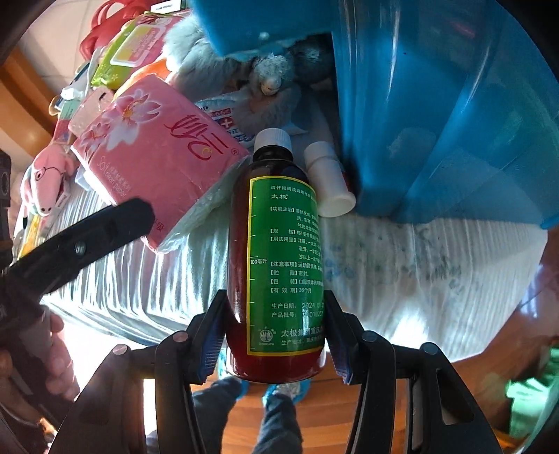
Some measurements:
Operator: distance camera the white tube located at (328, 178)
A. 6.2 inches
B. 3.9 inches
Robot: A
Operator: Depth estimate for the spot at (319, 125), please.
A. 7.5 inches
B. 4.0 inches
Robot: A
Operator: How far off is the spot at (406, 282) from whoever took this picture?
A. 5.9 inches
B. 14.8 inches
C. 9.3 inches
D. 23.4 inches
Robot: A
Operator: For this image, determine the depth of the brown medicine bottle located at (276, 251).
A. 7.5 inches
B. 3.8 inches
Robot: B
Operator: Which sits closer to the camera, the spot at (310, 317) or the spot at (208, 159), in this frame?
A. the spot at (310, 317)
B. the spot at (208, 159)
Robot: A
